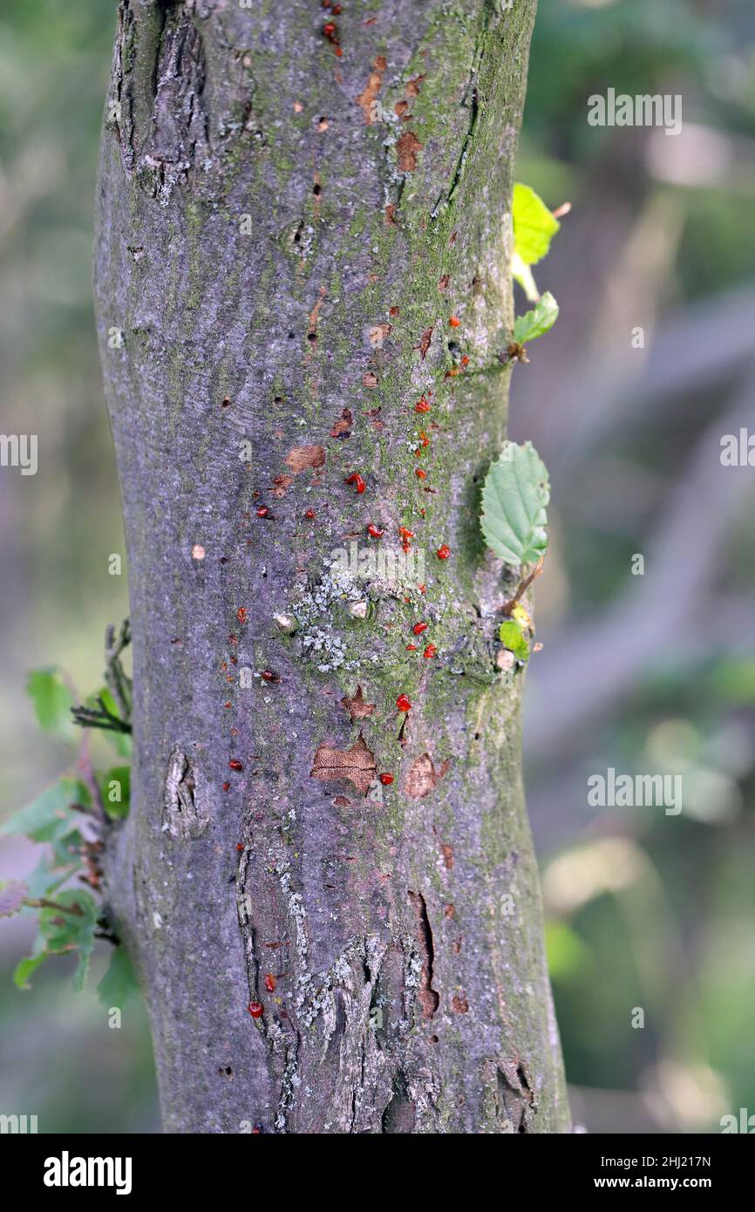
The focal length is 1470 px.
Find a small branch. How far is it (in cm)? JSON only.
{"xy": [117, 668], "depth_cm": 42.0}
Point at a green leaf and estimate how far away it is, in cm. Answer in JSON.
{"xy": [516, 506], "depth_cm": 35.2}
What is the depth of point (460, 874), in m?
0.362
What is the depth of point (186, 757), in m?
0.355
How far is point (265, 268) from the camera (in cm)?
32.6
